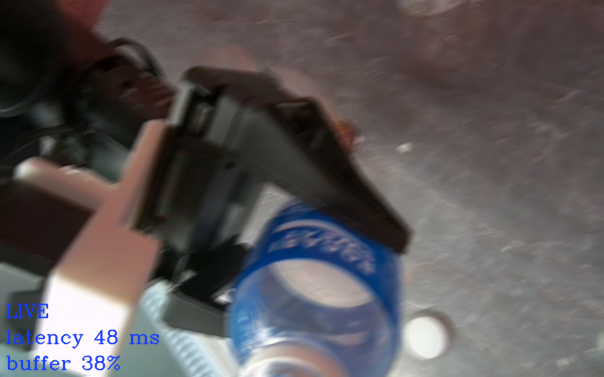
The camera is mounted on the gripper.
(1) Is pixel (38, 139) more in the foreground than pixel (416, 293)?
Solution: yes
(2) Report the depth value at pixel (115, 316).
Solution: 9.0 cm
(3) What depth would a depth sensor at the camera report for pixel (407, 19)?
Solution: 42.5 cm
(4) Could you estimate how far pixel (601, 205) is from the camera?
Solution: 33.6 cm
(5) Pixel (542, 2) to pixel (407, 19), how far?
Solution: 11.2 cm
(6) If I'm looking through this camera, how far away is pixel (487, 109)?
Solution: 38.1 cm
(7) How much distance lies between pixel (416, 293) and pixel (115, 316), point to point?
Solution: 33.9 cm
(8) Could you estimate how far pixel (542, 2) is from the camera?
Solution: 37.5 cm
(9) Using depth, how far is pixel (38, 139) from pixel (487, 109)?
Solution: 35.3 cm
